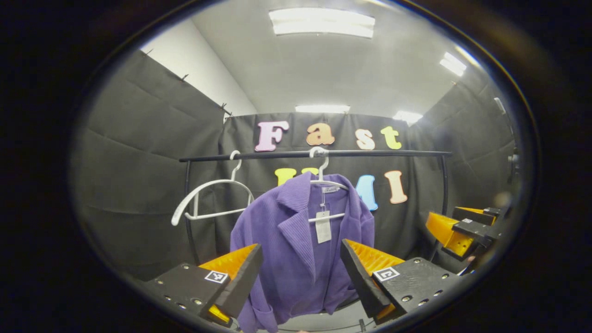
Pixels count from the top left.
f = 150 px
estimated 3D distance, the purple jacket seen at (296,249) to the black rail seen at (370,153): 318 millimetres
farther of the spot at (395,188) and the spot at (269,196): the spot at (395,188)
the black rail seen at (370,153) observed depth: 360 millimetres
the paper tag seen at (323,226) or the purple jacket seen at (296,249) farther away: the paper tag
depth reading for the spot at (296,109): 3122 millimetres
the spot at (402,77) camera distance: 1500 millimetres
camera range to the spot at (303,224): 239 millimetres
